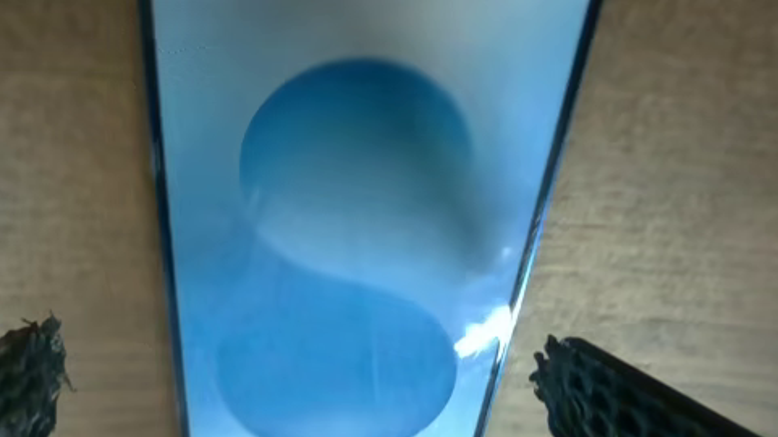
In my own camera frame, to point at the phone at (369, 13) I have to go up.
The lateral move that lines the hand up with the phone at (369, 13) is 1.1 centimeters right.
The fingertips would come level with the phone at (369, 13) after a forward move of 2.7 centimeters.
